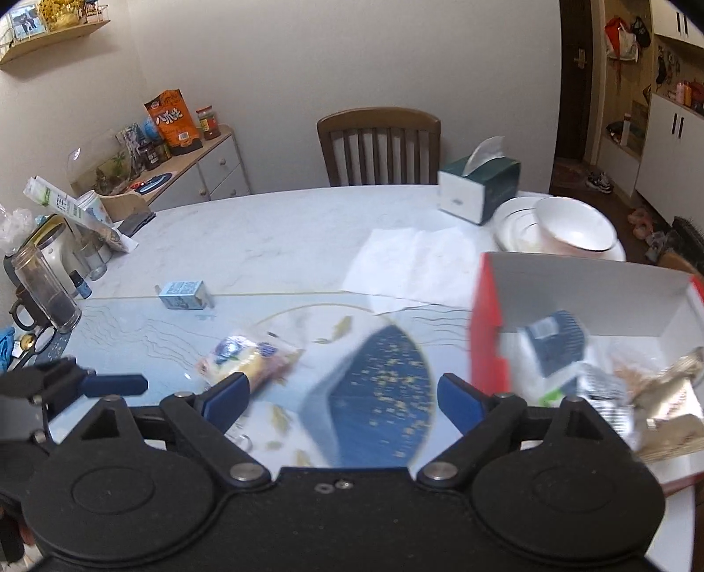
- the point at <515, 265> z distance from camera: 26.9 centimetres
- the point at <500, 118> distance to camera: 97.4 centimetres
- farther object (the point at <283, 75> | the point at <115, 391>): The point at <283, 75>
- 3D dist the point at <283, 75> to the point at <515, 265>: 112.2 centimetres
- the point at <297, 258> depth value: 48.1 centimetres
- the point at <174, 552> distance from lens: 3.2 centimetres
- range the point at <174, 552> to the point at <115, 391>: 21.0 centimetres
